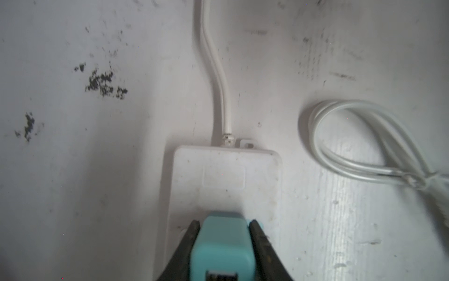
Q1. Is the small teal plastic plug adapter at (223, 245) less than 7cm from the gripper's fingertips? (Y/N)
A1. Y

